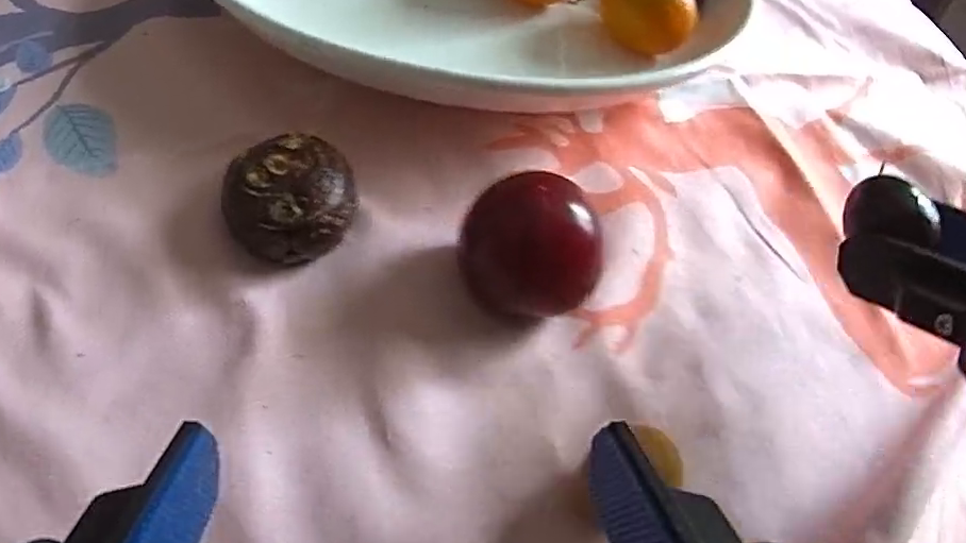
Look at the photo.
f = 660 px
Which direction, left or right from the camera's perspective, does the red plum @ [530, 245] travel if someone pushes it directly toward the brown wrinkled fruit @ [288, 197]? left
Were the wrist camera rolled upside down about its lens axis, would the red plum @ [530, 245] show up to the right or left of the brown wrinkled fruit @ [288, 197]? left
